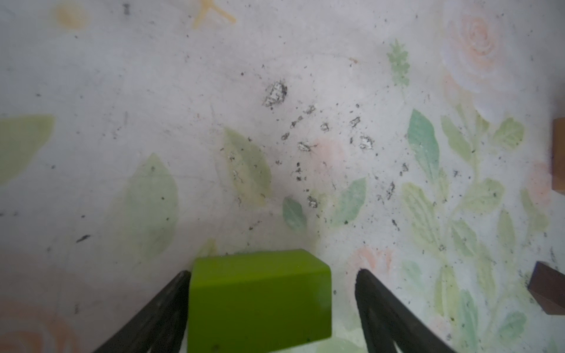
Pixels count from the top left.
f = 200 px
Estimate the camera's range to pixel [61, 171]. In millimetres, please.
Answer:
The camera is 87 millimetres from pixel [61, 171].
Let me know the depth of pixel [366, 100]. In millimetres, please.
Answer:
Estimated at 140 millimetres.
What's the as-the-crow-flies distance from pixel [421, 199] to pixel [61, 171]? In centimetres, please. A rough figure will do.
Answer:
~21 centimetres
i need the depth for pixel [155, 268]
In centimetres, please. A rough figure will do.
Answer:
Roughly 10 centimetres.
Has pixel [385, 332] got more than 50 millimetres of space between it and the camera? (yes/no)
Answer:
yes
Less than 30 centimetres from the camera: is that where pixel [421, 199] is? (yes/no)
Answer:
yes
